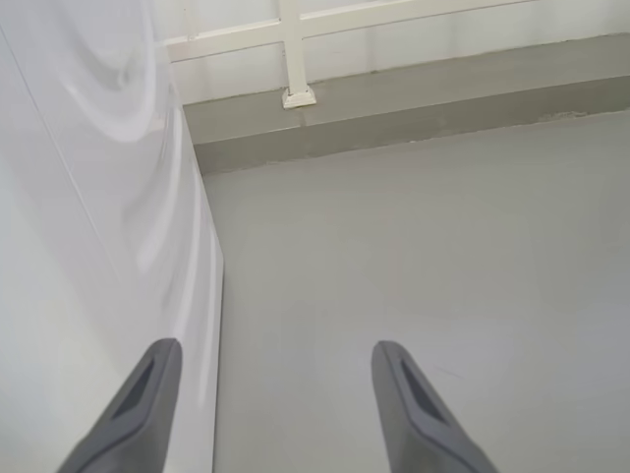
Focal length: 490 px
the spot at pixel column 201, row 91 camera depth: 38 in.
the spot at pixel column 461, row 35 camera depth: 39 in.
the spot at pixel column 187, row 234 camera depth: 20 in.
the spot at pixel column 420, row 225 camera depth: 29 in.
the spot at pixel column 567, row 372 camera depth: 20 in.
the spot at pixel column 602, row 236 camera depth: 26 in.
